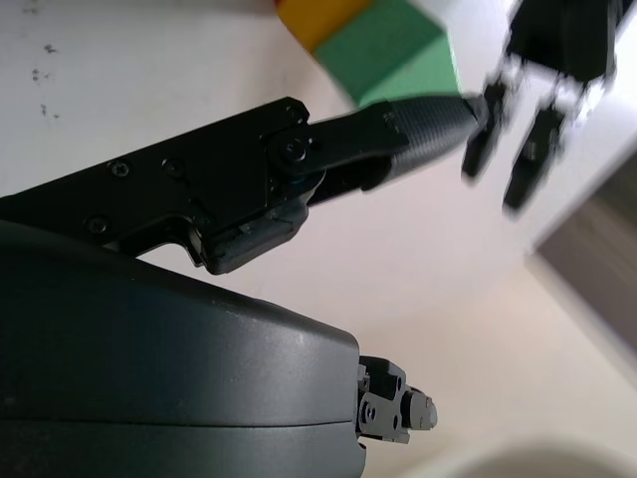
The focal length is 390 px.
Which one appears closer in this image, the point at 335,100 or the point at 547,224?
the point at 335,100

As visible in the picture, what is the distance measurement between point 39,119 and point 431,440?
687mm

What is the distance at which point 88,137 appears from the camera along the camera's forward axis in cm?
28.1

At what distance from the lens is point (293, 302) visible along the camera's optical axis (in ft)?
1.891

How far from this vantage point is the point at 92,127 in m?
0.276

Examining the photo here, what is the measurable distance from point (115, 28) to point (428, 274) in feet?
1.879

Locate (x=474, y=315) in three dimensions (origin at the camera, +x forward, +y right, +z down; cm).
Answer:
(84.3, 31.8, 16.2)

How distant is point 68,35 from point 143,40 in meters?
0.041

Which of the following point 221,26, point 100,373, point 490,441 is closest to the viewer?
point 100,373

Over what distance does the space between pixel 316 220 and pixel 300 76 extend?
0.597 feet

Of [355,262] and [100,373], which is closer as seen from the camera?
[100,373]

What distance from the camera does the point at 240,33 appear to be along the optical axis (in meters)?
0.268

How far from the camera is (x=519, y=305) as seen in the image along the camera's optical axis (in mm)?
879

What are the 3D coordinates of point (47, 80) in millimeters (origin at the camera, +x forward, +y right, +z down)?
(244, -176, -101)

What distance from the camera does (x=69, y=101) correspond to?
10.13 inches

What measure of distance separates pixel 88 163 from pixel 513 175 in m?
0.314

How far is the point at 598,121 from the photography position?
1.667 feet

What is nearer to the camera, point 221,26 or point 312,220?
point 221,26

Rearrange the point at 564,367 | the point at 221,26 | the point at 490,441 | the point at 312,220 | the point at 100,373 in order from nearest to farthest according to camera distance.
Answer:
the point at 100,373 → the point at 221,26 → the point at 312,220 → the point at 490,441 → the point at 564,367

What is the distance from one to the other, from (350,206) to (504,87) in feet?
0.730

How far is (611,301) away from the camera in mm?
1381

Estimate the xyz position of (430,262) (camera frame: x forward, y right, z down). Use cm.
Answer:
(64.6, 17.1, 3.7)

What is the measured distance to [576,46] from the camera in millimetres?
209
